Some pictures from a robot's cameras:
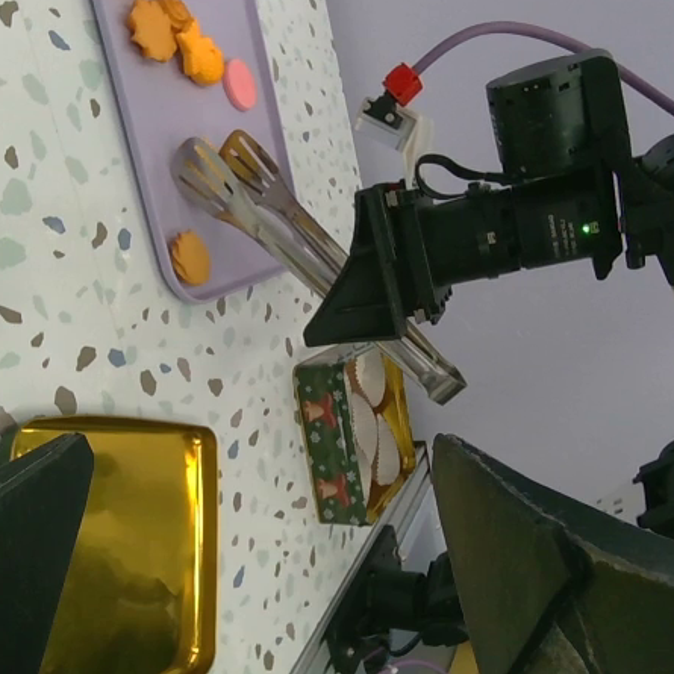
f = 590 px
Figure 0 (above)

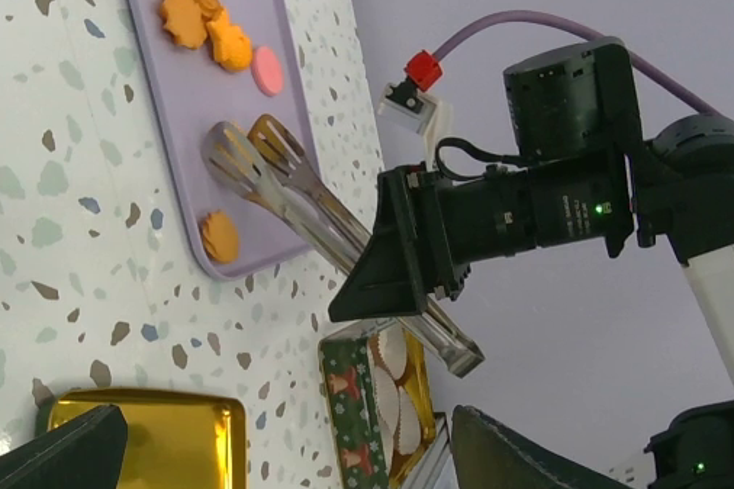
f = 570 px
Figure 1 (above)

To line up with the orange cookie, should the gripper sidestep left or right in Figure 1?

Left.

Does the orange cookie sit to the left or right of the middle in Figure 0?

Left.

